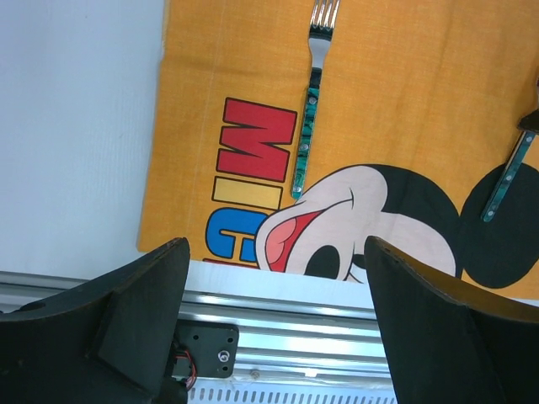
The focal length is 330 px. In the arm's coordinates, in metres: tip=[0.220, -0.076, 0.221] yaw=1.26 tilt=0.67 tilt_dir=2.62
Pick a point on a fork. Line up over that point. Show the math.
Fork: pixel (324, 12)
Where the gripper would land: (246, 179)
Offset right in the picture ≈ 0.079 m
Offset up in the picture ≈ 0.163 m
Picture right, in the arm's axes = (cos(yaw), sin(yaw)) = (cos(1.26), sin(1.26)) = (0.306, 0.952)
Picture up, in the arm's axes = (-sin(yaw), cos(yaw)) = (-0.952, 0.306)
Move = offset right × picture right + offset up × picture up = 0.079 × (0.306, 0.952) + 0.163 × (-0.952, 0.306) = (-0.131, 0.125) m
New position = tip + move = (0.220, -0.076) + (-0.131, 0.125) = (0.089, 0.049) m
Distance to move = √((-0.131)² + 0.125²) = 0.181 m
Lined up before moving (within 0.02 m)? 0.181 ≥ 0.02, so no
